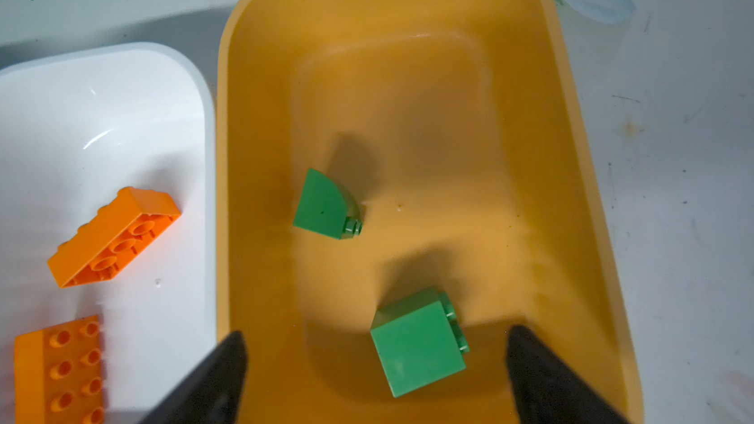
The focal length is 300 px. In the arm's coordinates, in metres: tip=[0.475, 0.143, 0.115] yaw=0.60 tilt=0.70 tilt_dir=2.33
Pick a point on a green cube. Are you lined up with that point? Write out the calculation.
Green cube: at (418, 341)
Spot straight below the gripper: (390, 292)
Gap right in the picture ≈ 0.016 m
Gap up in the picture ≈ -0.017 m
Picture right, in the arm's axes = (cos(yaw), sin(yaw)) = (cos(0.60), sin(0.60)) = (0.825, 0.565)
Picture up, in the arm's axes = (-sin(yaw), cos(yaw)) = (-0.565, 0.825)
Move = gap right × picture right + gap up × picture up = 0.016 × (0.825, 0.565) + (-0.017) × (-0.565, 0.825) = (0.023, -0.005) m
Goal = tip + move = (0.475, 0.143) + (0.023, -0.005) = (0.498, 0.138) m
Length of the move = √(0.023² + (-0.005)²) = 0.024 m
Lined up (within 0.02 m)? 0.024 ≥ 0.02, so no
